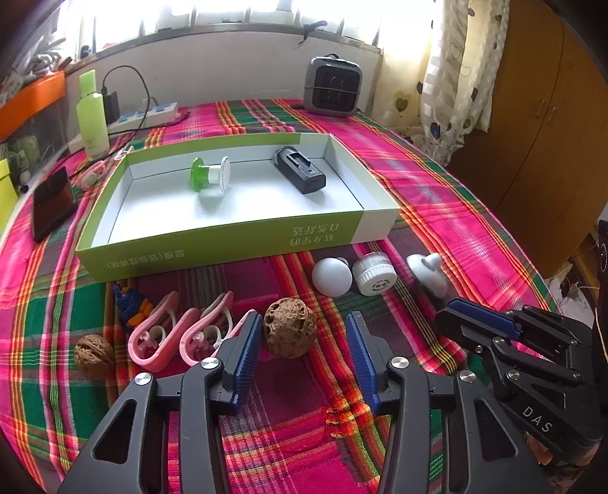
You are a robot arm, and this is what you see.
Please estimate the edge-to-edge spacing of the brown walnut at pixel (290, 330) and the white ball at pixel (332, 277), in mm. 25 mm
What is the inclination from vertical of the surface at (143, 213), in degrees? 89 degrees
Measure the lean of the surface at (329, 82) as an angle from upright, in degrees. 8 degrees
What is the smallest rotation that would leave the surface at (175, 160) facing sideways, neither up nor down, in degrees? 7 degrees
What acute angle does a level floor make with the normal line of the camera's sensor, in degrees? 47 degrees
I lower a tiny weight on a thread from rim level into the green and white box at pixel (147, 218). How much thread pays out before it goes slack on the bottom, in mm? 34 mm
